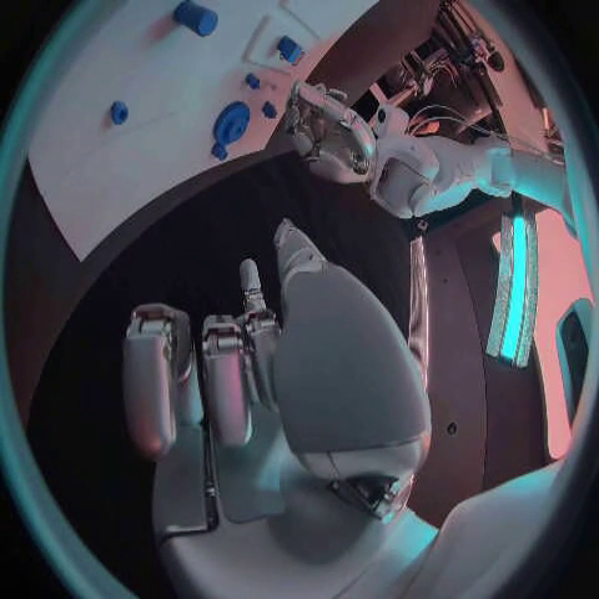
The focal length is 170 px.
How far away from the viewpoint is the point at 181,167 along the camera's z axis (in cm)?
18.1

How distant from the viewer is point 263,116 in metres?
0.234

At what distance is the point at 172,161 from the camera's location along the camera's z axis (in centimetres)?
15.8

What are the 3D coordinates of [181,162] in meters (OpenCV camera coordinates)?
(-0.156, -0.151, 0.173)

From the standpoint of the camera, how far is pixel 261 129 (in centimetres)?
26.1

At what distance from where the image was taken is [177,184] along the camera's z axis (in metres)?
0.197

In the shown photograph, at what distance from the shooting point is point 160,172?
0.151 metres

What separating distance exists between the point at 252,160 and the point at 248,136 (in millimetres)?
110

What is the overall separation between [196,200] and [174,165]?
0.124 m

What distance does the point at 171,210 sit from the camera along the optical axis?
243 millimetres

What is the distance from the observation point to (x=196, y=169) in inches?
8.30

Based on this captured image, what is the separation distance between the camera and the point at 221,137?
7.35 inches

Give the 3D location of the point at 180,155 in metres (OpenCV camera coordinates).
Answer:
(-0.150, -0.151, 0.160)

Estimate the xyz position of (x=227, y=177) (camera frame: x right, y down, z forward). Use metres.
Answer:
(-0.149, -0.215, 0.321)
